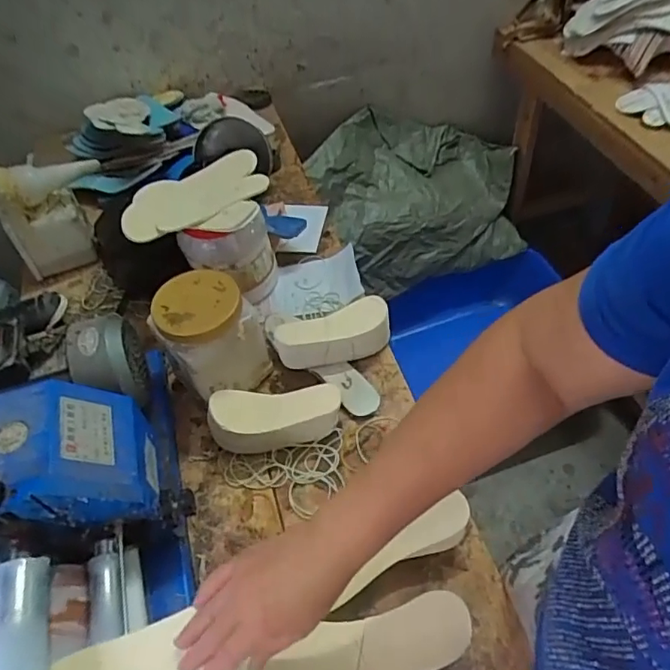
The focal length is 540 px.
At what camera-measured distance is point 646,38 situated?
4.104 feet

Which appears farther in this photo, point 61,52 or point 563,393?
point 61,52

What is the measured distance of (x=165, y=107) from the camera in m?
1.30

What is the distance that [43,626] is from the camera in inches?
19.49

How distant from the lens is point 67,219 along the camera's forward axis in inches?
37.78

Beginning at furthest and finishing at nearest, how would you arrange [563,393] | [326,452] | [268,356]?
[268,356] → [326,452] → [563,393]

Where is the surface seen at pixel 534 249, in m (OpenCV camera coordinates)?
(0.611, -0.261, 1.659)

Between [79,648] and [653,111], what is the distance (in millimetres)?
1387

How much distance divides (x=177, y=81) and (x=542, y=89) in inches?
35.32

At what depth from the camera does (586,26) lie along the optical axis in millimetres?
1255

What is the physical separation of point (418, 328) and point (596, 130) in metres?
0.76

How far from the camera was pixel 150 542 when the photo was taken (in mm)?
631

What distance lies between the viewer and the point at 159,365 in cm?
84.9

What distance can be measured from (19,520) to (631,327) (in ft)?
1.79

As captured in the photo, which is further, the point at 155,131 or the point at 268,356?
the point at 155,131

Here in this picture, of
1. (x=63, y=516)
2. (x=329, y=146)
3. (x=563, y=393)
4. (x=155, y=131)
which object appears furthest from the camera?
(x=329, y=146)

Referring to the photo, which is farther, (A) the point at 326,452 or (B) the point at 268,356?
(B) the point at 268,356

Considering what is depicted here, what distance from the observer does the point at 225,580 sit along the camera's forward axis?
43.3cm

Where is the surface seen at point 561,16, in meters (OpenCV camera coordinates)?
(0.591, -0.832, 1.412)

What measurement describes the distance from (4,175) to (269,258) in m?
0.45

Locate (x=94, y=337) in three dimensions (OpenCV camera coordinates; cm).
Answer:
(-31.0, 0.3, 69.7)

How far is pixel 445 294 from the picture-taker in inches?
65.02

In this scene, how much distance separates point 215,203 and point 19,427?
1.322ft
